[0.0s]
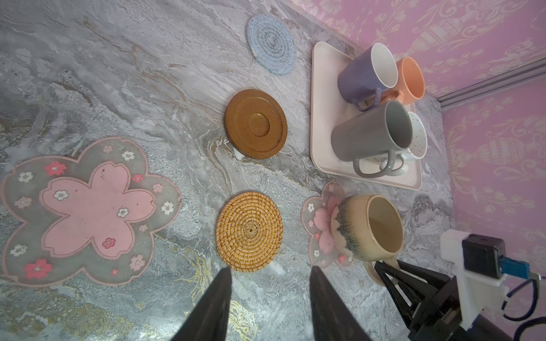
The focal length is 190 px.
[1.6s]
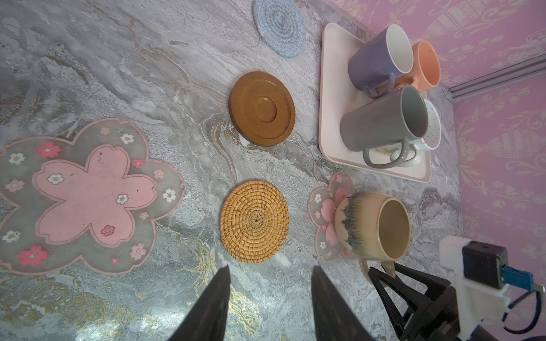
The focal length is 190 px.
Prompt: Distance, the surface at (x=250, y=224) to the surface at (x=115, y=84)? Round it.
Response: 23 centimetres.

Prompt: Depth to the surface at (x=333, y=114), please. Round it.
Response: 37 centimetres.

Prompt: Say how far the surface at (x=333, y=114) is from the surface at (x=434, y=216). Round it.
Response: 41 centimetres.

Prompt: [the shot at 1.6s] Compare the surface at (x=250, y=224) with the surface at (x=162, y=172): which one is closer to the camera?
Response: The surface at (x=162, y=172).

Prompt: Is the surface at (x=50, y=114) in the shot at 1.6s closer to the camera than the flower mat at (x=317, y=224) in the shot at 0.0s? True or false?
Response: True.

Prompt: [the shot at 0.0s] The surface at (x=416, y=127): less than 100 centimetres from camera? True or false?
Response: True.

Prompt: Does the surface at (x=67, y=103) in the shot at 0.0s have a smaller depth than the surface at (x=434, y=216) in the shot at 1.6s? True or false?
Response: True.

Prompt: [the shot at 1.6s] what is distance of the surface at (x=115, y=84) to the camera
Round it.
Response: 22 centimetres.

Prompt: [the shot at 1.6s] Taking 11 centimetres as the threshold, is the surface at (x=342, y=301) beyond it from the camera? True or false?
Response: False.

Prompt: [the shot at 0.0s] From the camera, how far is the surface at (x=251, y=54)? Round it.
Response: 34 centimetres.

